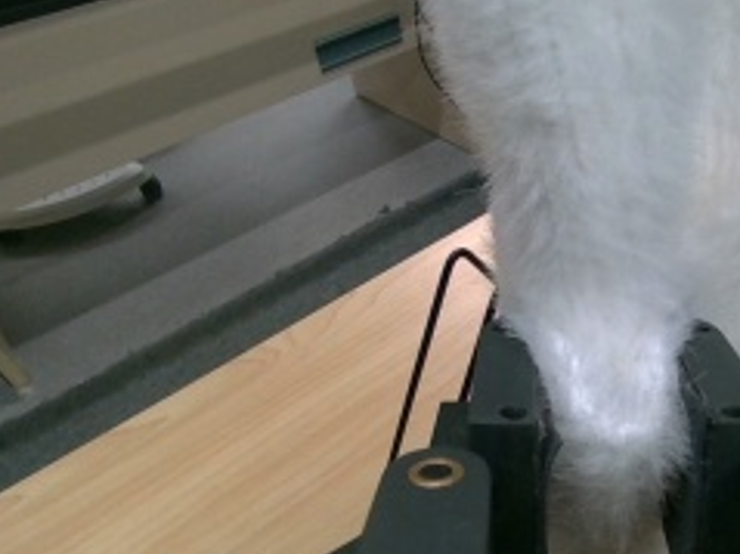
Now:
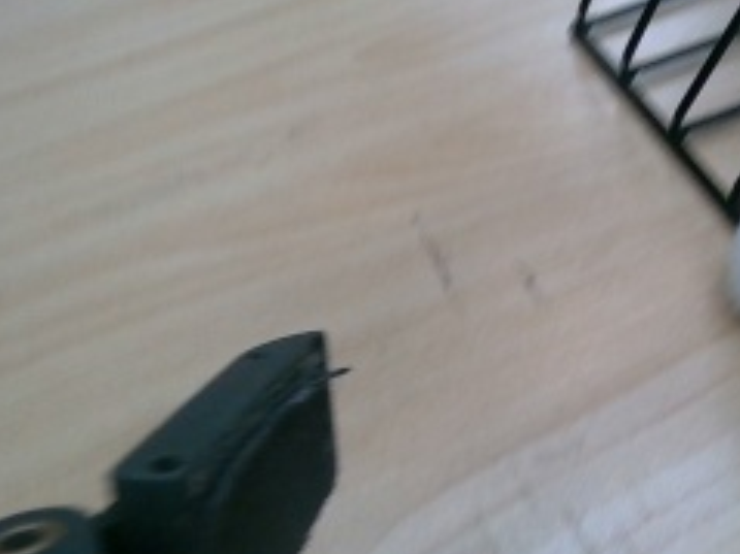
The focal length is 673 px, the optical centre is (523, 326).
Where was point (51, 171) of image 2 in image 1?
out of view
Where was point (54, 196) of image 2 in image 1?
out of view
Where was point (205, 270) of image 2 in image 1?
out of view
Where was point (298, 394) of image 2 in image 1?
on the gripper
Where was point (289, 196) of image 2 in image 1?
out of view
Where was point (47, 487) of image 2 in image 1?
out of view
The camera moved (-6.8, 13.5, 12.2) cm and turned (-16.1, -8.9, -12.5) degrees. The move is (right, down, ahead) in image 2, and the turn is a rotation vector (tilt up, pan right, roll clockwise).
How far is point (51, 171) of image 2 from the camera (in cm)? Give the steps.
Match in image 1: out of view, so can't triangulate
Estimated depth ≈ 21.8 cm
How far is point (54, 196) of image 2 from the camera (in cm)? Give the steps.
Match in image 1: out of view, so can't triangulate
Estimated depth ≈ 21.2 cm
